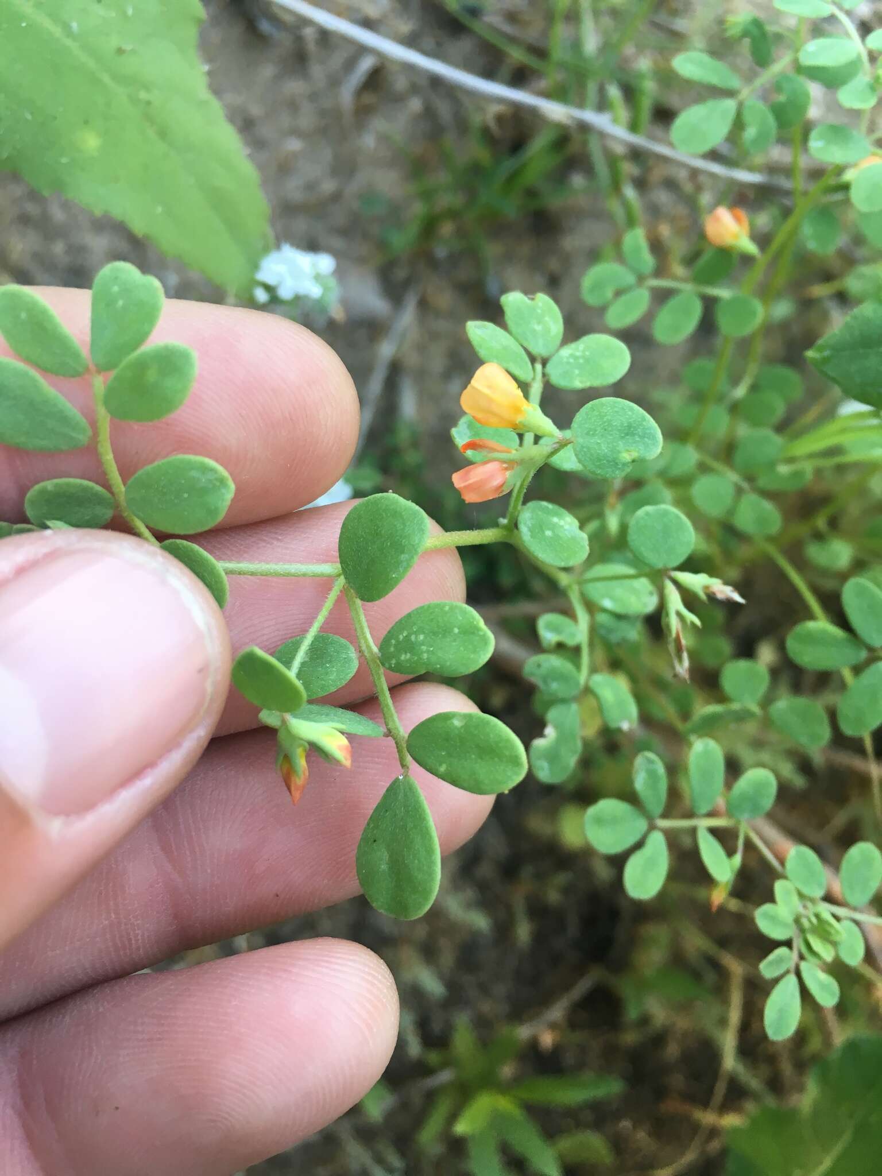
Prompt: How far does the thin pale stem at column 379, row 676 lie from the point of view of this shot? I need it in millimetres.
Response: 98 mm from the camera.

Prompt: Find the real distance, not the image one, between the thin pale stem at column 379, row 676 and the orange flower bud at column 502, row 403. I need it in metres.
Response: Around 0.025 m.

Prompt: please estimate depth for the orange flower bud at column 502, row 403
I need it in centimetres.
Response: Around 9.5 cm.

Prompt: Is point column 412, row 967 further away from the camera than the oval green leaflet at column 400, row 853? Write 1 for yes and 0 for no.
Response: 1

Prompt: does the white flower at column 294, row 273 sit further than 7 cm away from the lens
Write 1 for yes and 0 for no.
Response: 1

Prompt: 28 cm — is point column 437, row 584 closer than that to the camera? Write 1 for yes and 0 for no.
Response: 1

